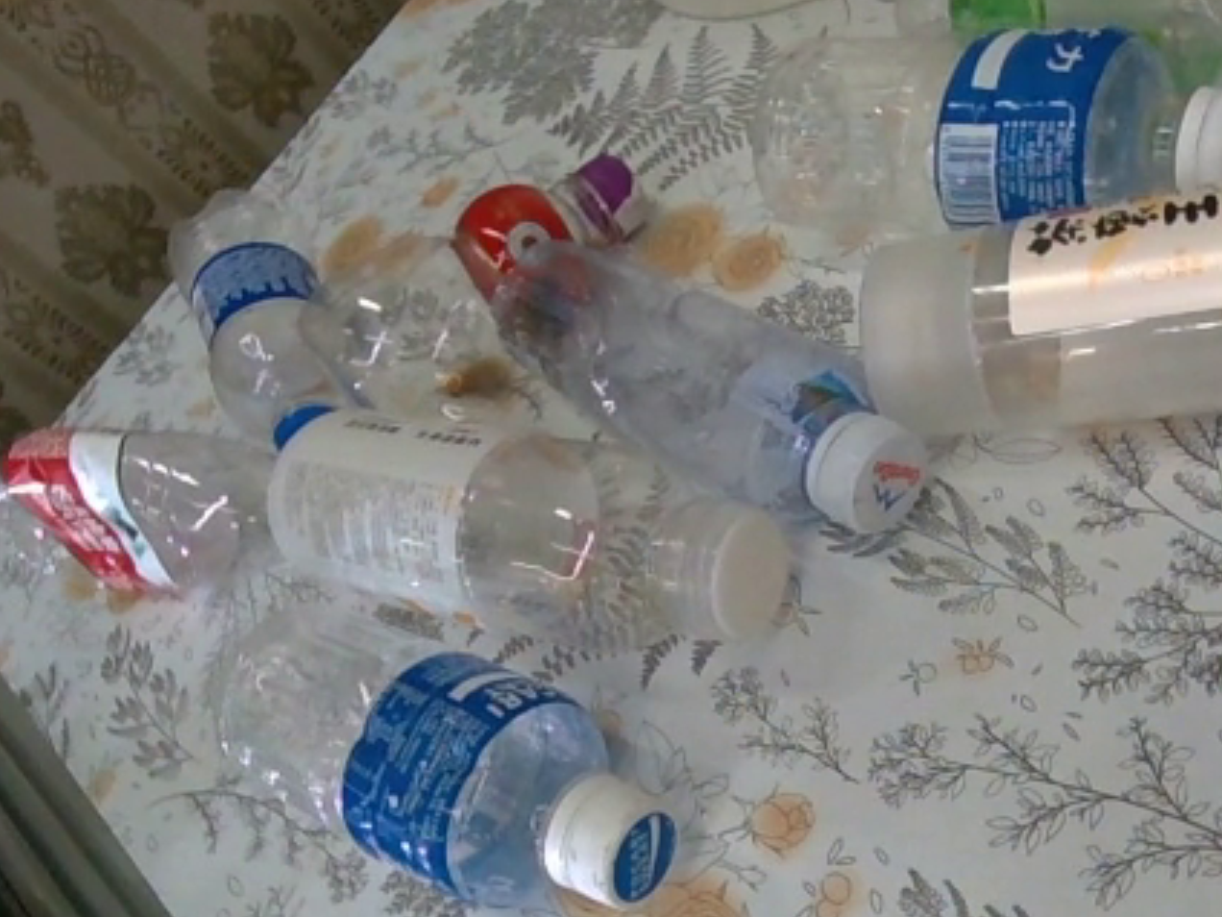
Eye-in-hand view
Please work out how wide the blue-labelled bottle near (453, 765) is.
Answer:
2.3 inches
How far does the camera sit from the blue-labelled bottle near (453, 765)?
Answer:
11.5 inches
